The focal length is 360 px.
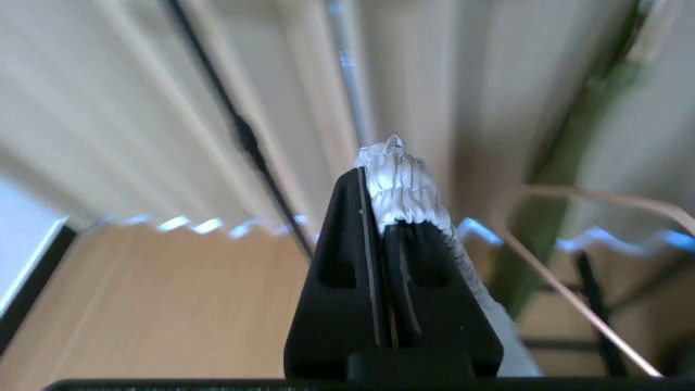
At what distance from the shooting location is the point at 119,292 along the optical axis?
4.699 feet

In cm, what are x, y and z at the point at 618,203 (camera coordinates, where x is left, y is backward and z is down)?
(-66.7, -84.8, 1.9)

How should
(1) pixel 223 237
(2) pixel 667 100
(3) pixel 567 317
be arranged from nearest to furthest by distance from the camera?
1. (2) pixel 667 100
2. (3) pixel 567 317
3. (1) pixel 223 237

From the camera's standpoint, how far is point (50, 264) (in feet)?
4.935

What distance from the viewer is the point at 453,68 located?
67.3cm

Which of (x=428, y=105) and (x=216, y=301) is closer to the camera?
(x=428, y=105)

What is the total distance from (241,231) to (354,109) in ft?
2.797

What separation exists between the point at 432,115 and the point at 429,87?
81 millimetres

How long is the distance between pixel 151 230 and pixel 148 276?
0.206 m

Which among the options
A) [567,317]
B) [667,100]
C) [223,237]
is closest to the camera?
[667,100]

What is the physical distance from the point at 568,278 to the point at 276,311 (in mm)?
955

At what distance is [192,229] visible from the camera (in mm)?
1479

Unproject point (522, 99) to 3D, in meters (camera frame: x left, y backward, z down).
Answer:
(-0.370, -0.726, -0.200)

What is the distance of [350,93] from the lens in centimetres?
74.3

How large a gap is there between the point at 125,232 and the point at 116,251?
3.38 inches

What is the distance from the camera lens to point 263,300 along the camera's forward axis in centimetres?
127.5

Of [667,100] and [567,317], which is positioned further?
[567,317]

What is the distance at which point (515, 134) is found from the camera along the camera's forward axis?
0.815m

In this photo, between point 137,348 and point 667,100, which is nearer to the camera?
point 667,100

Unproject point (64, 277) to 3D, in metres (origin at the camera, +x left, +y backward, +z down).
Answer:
(1.227, -1.526, 0.359)

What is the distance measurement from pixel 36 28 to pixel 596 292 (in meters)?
1.485

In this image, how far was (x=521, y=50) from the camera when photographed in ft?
2.097

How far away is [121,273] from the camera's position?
4.823ft
